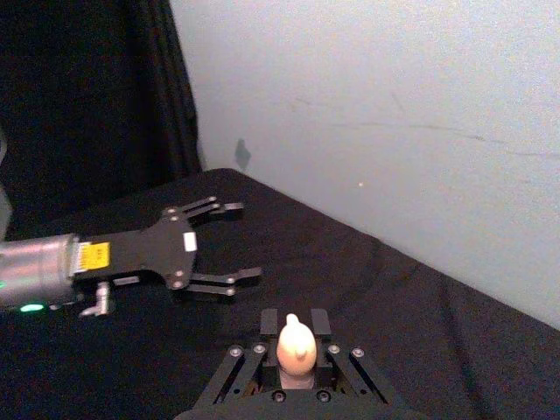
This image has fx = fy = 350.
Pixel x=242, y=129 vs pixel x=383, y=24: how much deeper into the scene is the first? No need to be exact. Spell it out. three hundred twenty-nine millimetres
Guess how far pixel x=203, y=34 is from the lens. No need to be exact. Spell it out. seven hundred two millimetres
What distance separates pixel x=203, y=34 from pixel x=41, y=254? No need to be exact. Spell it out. five hundred ninety-two millimetres
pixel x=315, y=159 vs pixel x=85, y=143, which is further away pixel x=85, y=143
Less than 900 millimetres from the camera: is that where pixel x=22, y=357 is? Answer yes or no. yes
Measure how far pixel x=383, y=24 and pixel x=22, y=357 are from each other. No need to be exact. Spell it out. five hundred thirty-six millimetres
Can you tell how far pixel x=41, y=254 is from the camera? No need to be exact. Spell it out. two hundred sixty-two millimetres
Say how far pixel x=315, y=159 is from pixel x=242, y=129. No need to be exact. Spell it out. two hundred eighteen millimetres
